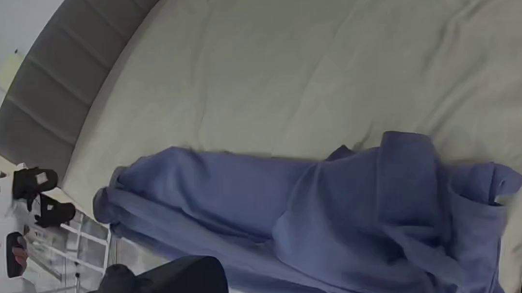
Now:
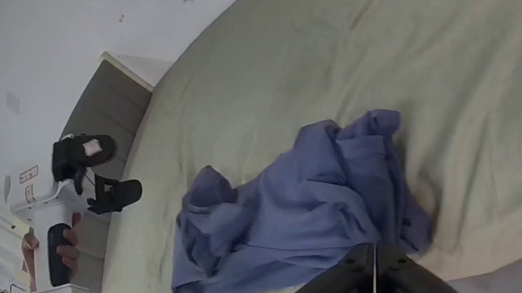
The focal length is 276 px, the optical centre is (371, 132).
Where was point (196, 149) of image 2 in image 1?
[215, 73]
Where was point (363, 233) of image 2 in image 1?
out of view
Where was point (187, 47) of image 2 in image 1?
out of view
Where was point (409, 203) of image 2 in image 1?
[497, 287]
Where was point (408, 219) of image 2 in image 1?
out of view
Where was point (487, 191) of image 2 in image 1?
out of view
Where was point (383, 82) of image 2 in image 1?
[499, 114]
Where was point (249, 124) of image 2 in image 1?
[298, 75]
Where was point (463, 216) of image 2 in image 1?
out of view
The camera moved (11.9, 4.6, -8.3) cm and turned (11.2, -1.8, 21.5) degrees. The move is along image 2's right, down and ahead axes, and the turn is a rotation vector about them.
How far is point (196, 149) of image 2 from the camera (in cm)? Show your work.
Same point in image 1: (215, 73)
Lens distortion: too large to triangulate
Depth ≈ 52.5 cm
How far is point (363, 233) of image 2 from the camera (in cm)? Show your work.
Same point in image 1: out of view, so can't triangulate
Depth ≈ 21.3 cm
